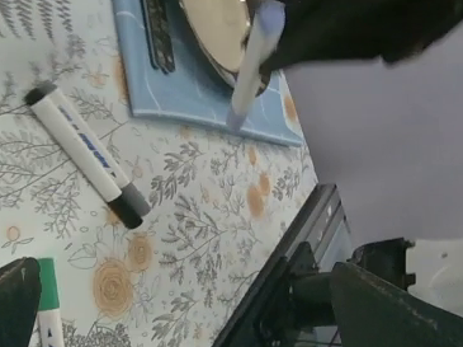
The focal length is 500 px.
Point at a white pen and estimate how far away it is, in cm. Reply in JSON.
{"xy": [45, 98], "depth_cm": 31.0}
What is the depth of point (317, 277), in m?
0.57
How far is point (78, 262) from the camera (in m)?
0.33
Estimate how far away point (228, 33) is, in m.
0.56
